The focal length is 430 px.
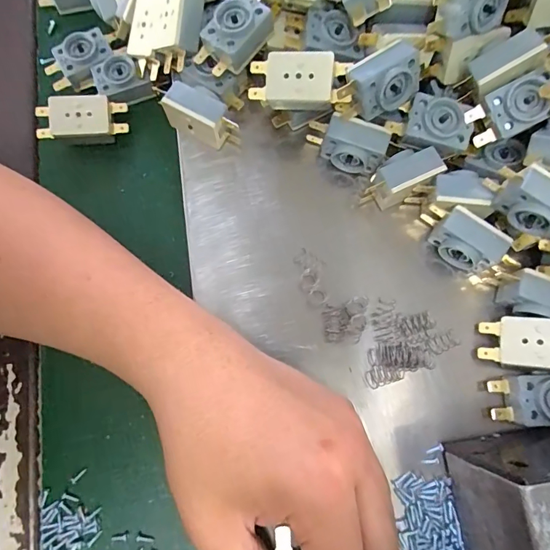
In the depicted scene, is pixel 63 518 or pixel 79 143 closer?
pixel 63 518

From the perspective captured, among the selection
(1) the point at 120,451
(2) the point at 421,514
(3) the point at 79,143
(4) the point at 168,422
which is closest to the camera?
(4) the point at 168,422

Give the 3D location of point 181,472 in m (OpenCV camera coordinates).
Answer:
(-0.039, 0.083, 0.178)

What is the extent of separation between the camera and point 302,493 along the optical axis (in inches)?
6.05

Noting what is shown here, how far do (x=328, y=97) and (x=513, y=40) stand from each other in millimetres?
109

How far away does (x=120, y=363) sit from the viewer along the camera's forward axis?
0.640ft

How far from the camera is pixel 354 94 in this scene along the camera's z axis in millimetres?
235

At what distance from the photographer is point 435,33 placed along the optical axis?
23.9 centimetres

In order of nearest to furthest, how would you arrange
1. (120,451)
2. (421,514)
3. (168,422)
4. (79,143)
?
1. (168,422)
2. (421,514)
3. (120,451)
4. (79,143)

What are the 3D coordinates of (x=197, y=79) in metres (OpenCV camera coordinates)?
(-0.047, -0.119, 0.258)

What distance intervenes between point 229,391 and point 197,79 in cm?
18.7

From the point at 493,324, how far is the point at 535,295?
27 millimetres

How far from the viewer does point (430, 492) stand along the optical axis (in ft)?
0.746

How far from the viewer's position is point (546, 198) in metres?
0.218

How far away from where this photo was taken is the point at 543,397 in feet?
0.739

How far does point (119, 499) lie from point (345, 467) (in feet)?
0.509

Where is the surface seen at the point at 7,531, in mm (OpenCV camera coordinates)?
(-152, 145, 241)

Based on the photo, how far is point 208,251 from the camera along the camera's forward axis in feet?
0.840

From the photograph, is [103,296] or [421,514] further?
[421,514]

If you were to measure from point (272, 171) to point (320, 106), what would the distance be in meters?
0.048

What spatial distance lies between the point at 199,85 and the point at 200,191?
0.063m

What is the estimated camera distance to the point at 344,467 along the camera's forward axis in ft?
0.528

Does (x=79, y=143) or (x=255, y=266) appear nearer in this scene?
(x=255, y=266)
